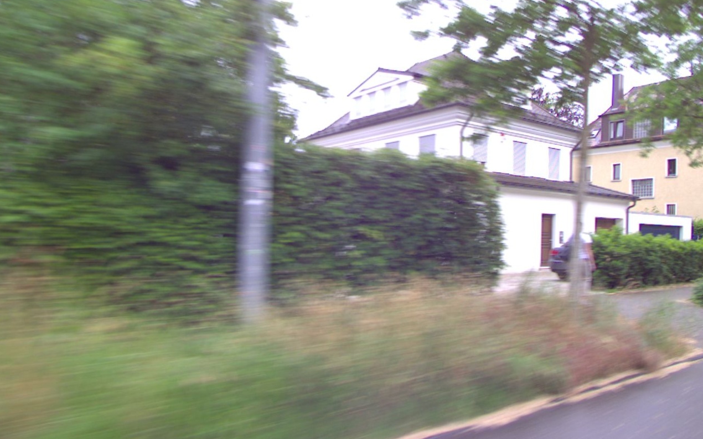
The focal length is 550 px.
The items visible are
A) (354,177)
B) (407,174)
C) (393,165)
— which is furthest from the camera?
(393,165)

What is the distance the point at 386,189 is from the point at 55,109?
4966mm

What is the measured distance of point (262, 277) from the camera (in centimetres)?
741

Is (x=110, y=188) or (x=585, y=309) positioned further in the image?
(x=585, y=309)

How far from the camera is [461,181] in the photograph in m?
10.8

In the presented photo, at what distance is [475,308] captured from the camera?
641 centimetres

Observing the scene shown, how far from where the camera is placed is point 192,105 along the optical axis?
722cm

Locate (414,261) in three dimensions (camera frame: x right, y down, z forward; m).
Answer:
(1.13, 0.73, 9.67)

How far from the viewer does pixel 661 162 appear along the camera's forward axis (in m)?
37.8

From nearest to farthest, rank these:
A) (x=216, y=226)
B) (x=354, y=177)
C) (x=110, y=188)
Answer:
(x=110, y=188), (x=216, y=226), (x=354, y=177)

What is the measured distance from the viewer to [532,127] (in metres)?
23.6

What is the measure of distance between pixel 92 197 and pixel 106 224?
1.25 ft

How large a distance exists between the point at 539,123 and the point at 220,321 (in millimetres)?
19590

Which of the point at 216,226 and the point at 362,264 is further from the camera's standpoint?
the point at 362,264

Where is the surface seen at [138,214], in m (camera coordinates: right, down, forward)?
(-2.72, -0.06, 7.09)

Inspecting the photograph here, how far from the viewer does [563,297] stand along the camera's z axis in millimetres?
7753

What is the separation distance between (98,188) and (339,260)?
11.7ft

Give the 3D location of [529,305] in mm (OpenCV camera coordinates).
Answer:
(2178, 1015, 6659)

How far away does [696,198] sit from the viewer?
35930 mm

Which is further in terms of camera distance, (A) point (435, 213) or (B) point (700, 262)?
(B) point (700, 262)

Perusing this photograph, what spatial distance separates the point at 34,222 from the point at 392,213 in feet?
17.1

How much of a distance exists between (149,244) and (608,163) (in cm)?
4047

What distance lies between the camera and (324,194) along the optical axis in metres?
9.06
